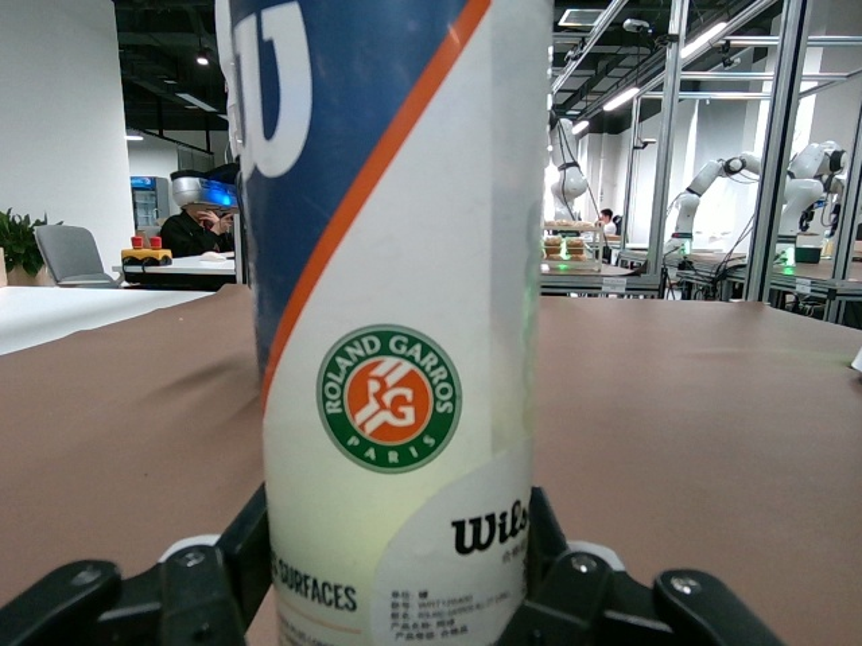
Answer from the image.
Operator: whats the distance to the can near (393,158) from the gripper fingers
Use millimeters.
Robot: 118
